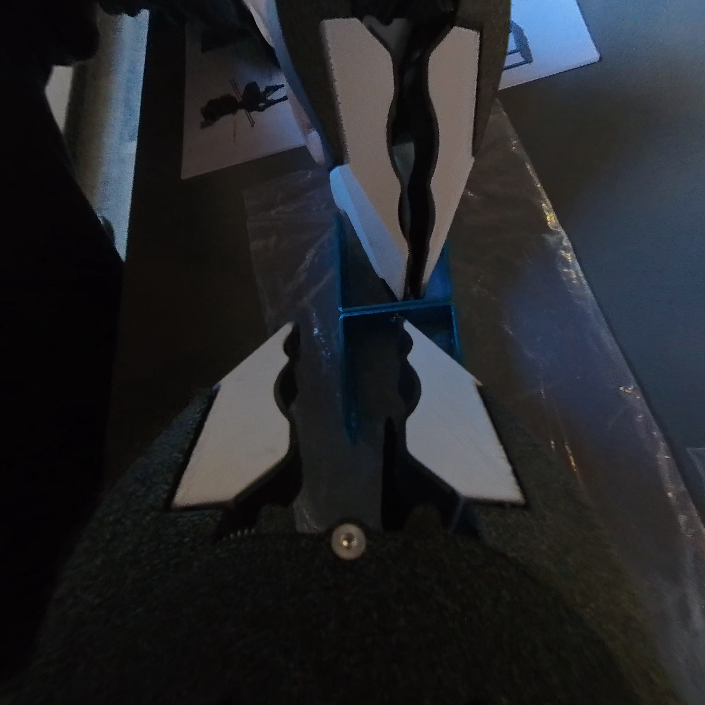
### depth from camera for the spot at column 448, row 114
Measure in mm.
Approximately 118mm

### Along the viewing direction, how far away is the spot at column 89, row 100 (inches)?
Approximately 60.8in

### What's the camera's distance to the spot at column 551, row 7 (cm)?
Approximately 19.2cm

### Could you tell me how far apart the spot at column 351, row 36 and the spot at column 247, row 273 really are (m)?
Approximately 0.131m

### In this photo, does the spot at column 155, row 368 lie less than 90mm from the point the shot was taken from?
No

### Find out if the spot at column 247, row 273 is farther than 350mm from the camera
No

